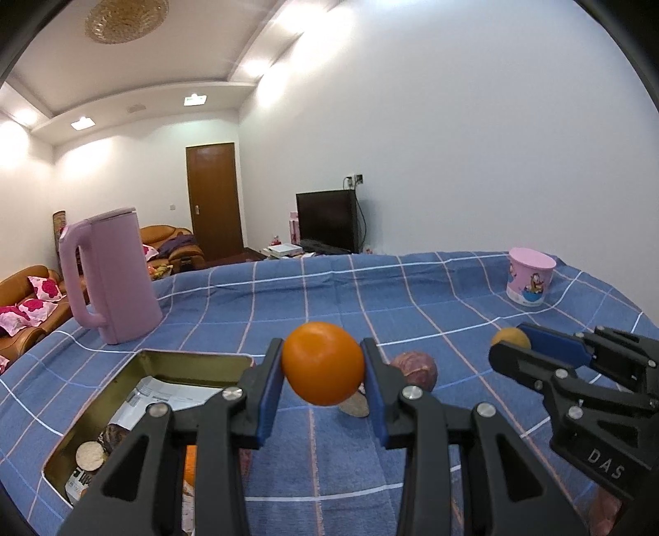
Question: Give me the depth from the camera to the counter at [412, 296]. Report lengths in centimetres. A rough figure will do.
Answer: 42

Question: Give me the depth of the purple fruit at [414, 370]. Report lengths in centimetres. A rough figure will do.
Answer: 19

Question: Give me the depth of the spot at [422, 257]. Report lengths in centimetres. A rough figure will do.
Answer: 46

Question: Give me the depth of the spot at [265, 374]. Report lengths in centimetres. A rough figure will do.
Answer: 9

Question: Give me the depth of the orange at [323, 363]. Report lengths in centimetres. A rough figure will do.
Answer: 10

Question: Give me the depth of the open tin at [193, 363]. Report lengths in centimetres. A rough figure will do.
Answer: 23

